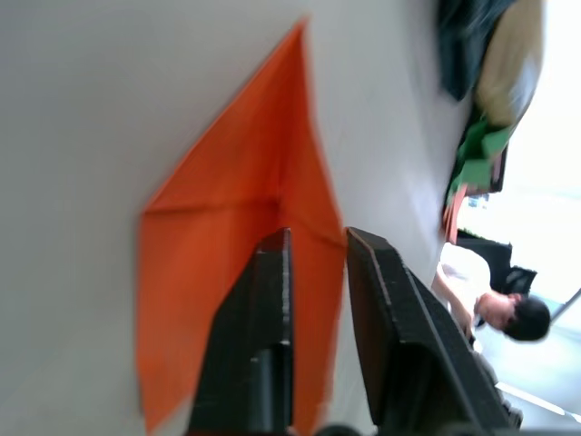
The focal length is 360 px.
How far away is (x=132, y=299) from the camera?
0.315 feet

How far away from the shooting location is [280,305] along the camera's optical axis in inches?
2.59

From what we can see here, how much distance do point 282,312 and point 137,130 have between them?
57 millimetres

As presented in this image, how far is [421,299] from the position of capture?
0.069 m

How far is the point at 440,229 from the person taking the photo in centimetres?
52.7

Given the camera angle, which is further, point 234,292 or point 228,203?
point 228,203

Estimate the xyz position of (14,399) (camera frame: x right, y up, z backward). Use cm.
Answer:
(-6.2, -4.1, -7.9)

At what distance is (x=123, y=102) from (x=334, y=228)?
2.77 inches

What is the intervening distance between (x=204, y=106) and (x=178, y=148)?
0.047ft

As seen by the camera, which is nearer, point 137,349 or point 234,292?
point 234,292

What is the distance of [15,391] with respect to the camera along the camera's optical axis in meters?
0.079

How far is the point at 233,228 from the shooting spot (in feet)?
0.391

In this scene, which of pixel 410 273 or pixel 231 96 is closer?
pixel 410 273

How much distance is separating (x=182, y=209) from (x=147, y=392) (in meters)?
0.059

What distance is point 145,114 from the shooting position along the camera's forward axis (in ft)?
0.288

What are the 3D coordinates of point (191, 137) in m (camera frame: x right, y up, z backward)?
(-0.028, 0.022, -0.099)

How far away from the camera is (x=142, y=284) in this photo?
98 mm

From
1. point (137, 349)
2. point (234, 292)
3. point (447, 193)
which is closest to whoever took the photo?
point (234, 292)

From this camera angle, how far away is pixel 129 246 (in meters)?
0.091

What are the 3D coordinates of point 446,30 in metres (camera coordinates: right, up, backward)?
(0.128, 0.154, -0.291)

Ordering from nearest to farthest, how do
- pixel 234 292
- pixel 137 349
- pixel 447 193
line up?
1. pixel 234 292
2. pixel 137 349
3. pixel 447 193
